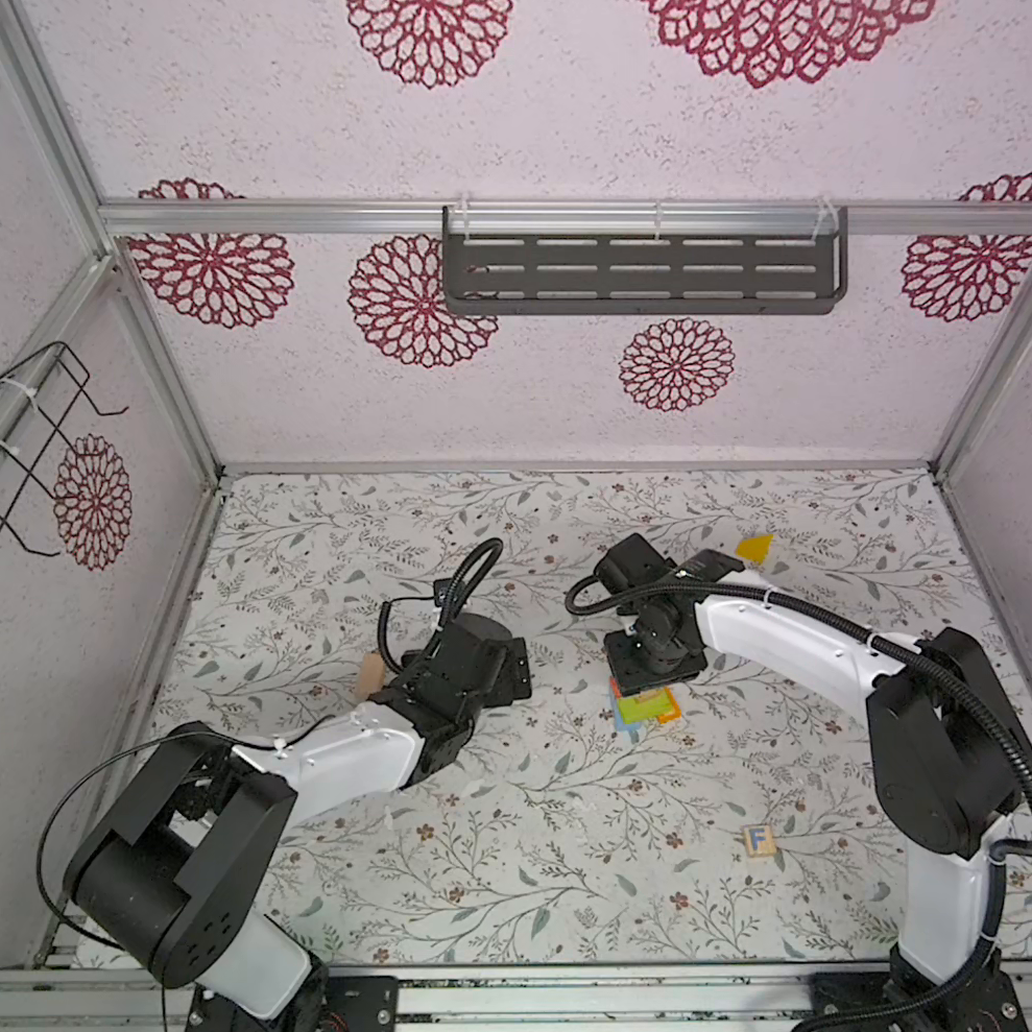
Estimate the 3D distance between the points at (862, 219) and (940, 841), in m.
0.731
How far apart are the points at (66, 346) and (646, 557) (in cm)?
67.2
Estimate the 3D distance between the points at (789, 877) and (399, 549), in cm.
66.6
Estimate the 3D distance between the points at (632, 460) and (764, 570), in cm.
29.7
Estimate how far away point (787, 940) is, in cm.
80.4
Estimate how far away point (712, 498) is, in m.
1.206
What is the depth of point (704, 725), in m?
0.965
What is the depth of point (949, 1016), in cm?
64.8
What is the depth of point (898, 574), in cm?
112.0
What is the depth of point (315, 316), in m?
1.075
